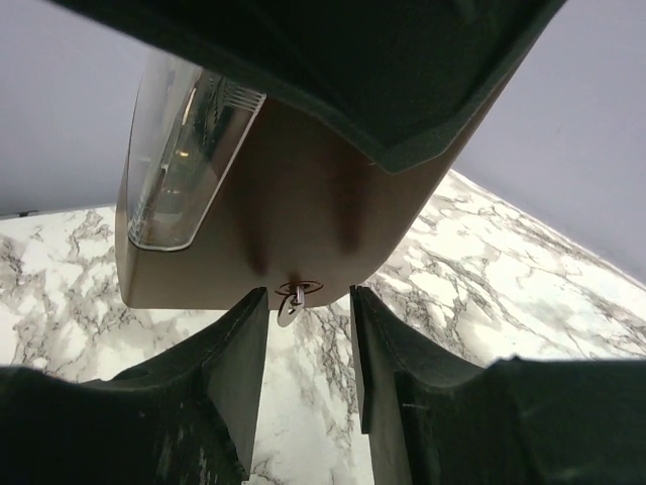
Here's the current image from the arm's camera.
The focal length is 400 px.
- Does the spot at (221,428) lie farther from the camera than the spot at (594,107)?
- no
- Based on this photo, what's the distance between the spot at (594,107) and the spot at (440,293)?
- 33.3cm
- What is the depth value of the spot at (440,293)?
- 42.4cm
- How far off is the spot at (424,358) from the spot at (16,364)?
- 34.0cm
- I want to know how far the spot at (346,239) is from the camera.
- 12.8cm
